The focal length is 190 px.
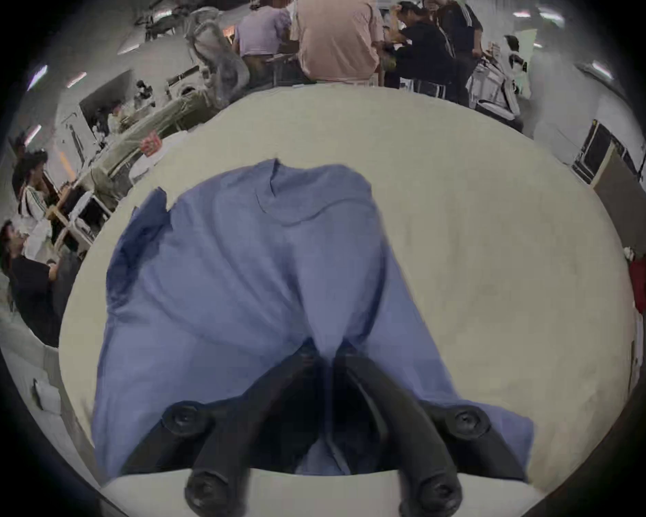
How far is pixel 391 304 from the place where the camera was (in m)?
0.13

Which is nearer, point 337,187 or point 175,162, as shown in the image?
point 337,187

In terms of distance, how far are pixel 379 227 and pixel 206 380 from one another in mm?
190

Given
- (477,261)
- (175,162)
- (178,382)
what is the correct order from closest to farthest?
1. (178,382)
2. (477,261)
3. (175,162)

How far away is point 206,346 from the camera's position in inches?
4.84

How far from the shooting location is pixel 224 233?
0.17m

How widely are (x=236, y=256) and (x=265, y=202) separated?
6.1 cm

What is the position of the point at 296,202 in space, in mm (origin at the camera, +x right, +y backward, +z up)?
(-25, -175, 52)

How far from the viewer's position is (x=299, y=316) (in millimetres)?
127

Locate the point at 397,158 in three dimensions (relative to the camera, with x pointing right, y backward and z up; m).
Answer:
(0.109, -0.249, 0.147)

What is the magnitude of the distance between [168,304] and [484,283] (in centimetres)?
29.5

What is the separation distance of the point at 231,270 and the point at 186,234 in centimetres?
8.3

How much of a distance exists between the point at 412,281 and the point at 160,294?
0.23 metres

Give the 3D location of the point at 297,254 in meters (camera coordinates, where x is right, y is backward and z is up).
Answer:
(-0.019, -0.145, 0.003)

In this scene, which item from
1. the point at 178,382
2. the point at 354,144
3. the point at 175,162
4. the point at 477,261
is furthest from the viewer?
the point at 175,162

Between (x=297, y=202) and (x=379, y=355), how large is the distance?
0.14m

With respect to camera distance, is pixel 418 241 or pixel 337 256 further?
pixel 418 241

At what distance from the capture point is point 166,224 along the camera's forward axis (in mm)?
196

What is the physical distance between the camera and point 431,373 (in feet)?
0.33

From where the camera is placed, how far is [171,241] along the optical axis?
0.578ft

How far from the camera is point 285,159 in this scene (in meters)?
0.26

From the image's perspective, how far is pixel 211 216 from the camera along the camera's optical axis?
18.0 centimetres
